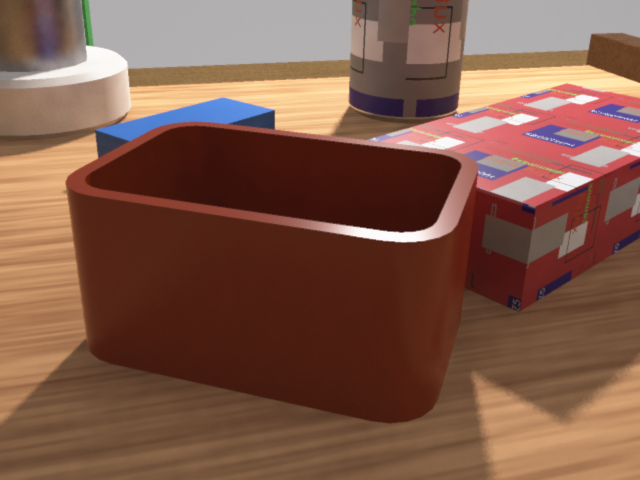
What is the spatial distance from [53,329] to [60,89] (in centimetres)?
21.7

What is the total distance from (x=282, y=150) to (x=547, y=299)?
111 millimetres

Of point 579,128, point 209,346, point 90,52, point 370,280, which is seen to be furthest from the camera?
point 90,52

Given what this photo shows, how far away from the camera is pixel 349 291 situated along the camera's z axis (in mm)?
191

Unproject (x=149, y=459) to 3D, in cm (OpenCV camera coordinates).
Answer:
(-4.4, 5.6, 19.0)

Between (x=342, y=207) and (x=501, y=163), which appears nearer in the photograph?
(x=342, y=207)

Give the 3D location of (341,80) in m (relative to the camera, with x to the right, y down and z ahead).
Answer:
(0.017, -0.125, 0.579)

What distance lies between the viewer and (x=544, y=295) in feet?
0.886

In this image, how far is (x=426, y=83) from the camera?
1.510 ft

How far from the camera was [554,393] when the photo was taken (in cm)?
21.9

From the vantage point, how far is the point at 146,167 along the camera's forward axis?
0.252m

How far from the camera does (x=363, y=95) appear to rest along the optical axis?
47.6cm

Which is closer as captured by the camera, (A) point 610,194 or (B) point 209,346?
(B) point 209,346

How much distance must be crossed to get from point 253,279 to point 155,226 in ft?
0.101

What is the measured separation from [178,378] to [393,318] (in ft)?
0.236

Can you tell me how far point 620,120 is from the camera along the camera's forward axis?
34.1cm

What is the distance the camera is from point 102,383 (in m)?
0.219
